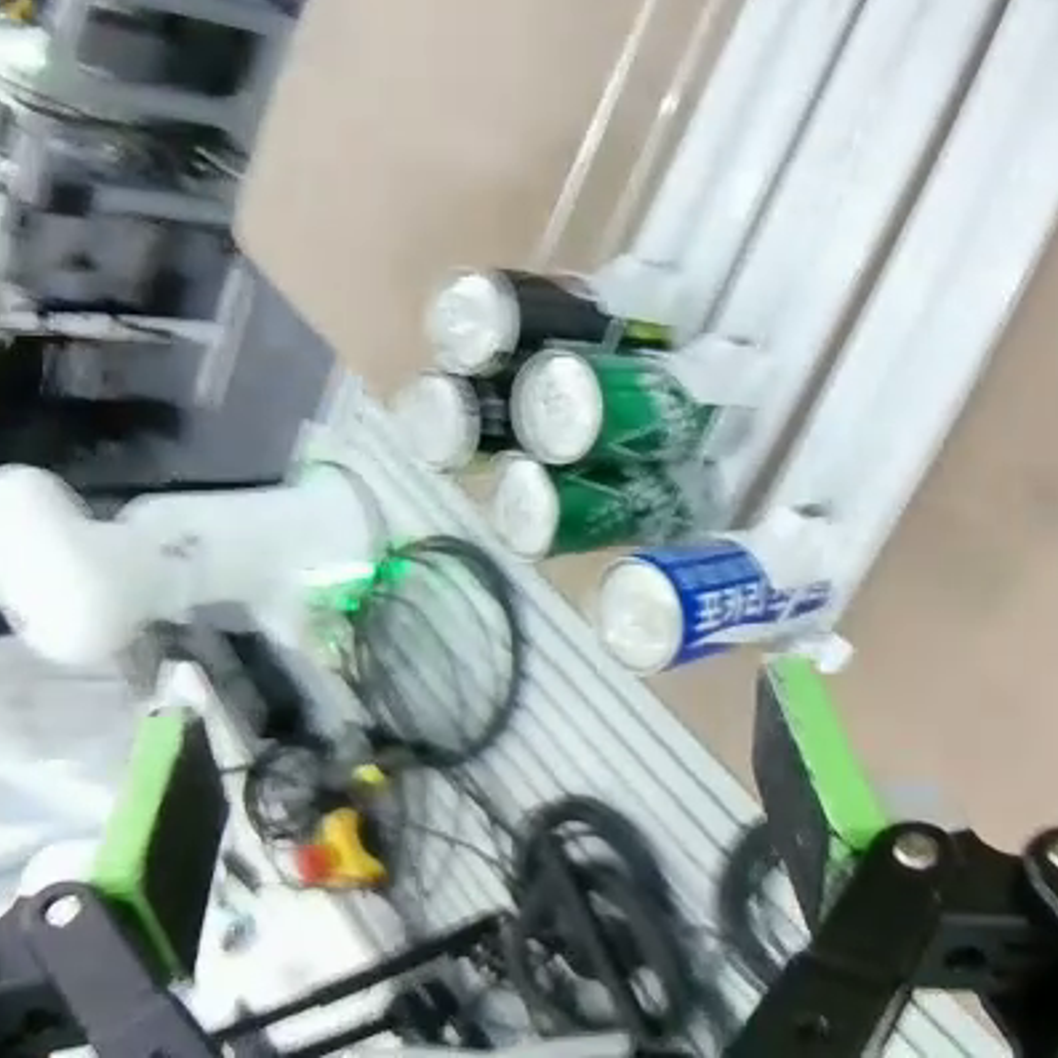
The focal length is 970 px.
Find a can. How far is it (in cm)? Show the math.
Location: (587, 406)
Opposite edges: (615, 355), (615, 462)
Apparent size = 462 - 355 = 107 px
Actual size ~ 5.0 cm
Distance from the camera = focal length * actual size / apparent size = 970 * 5.0 / 107 = 45.3 cm
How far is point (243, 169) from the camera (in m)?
2.449
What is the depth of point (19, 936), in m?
0.089
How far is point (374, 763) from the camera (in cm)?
94.0
